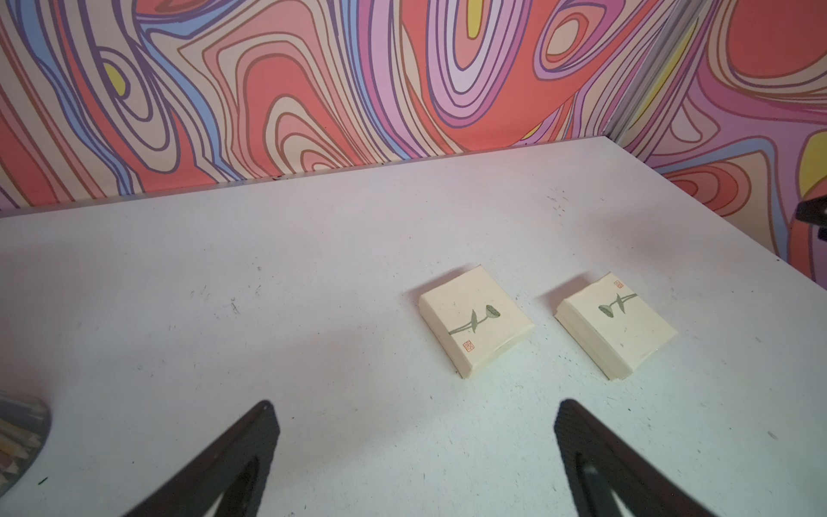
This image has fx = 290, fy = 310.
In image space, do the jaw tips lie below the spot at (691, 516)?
No.
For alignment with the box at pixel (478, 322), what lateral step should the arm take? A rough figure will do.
From here, 0.06 meters right.
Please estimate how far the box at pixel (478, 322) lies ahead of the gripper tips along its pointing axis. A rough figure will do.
0.17 meters along the approach axis.
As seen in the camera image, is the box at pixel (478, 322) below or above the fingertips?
In the camera image, the box at pixel (478, 322) is above the fingertips.
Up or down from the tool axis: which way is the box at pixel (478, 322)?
The gripper should go down.
